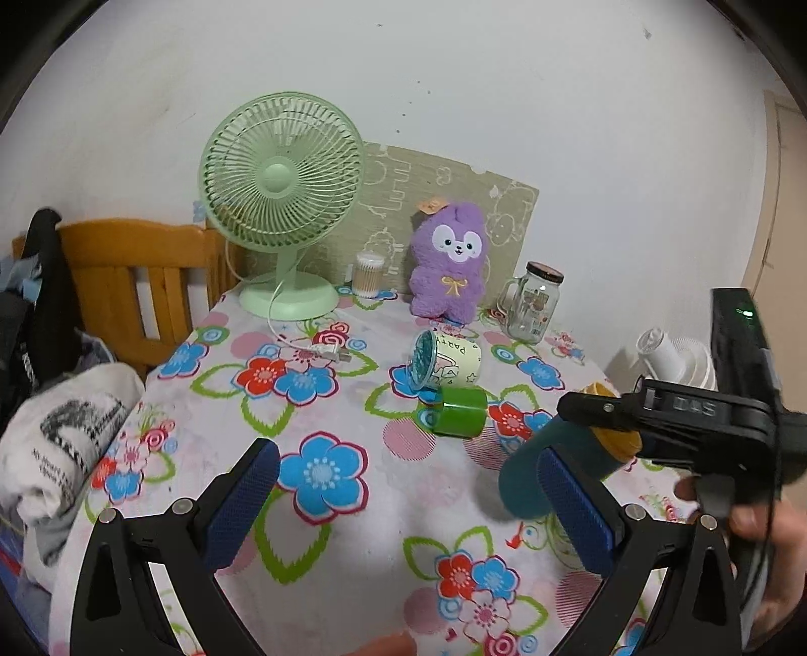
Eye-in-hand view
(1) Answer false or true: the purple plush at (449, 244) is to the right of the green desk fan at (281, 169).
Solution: True.
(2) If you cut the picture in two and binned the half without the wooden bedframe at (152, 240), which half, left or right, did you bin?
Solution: Right.
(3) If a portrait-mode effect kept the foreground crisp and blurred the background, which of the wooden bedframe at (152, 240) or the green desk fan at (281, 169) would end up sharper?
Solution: The green desk fan.
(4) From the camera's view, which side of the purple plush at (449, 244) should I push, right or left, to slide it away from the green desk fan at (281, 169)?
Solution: Left.
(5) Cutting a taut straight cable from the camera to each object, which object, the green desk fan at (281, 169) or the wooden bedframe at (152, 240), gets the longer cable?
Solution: The wooden bedframe.
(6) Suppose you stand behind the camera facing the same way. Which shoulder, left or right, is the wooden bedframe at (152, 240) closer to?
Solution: Left.
